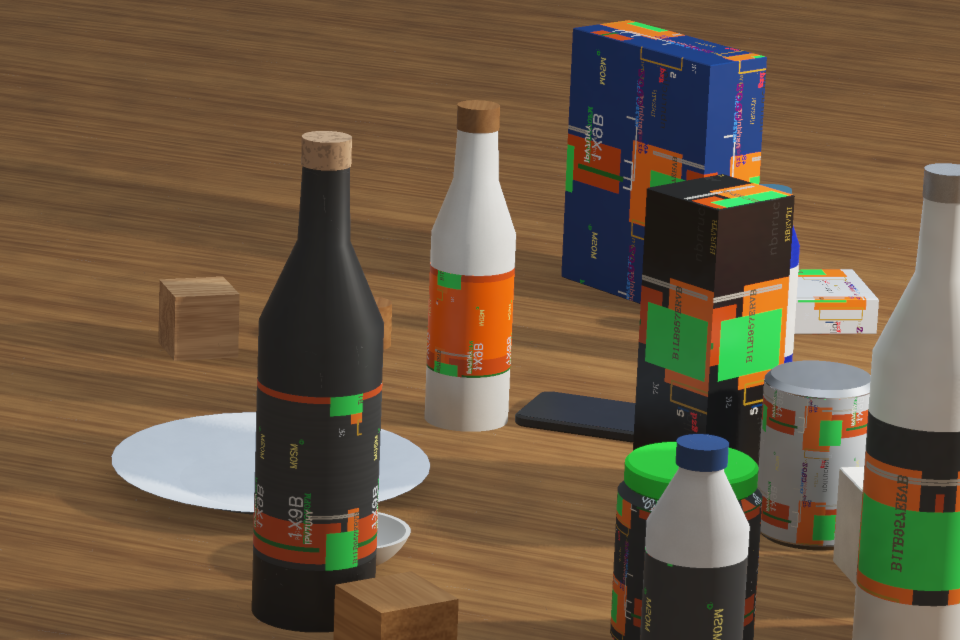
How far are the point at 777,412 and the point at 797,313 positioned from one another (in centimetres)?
50.3

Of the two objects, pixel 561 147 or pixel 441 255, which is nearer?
pixel 441 255

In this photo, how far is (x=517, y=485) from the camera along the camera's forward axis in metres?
2.65

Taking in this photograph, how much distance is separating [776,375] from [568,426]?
0.26 meters

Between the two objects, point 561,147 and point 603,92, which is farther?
point 561,147

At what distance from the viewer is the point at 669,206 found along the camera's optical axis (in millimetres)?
2565

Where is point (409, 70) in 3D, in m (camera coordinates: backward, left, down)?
(-3.881, 0.071, -0.250)

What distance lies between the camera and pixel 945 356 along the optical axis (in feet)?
7.52

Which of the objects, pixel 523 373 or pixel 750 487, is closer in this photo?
pixel 750 487

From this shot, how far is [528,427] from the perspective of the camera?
2770 mm

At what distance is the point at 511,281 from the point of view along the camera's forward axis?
2.75 metres

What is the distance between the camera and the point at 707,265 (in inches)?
100.23

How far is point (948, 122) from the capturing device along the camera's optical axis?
375.4cm

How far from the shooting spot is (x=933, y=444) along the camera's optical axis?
2.30 metres

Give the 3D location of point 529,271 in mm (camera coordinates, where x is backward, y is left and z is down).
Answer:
(-3173, -41, -40)

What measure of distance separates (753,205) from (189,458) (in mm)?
428

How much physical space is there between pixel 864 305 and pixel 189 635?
854 millimetres
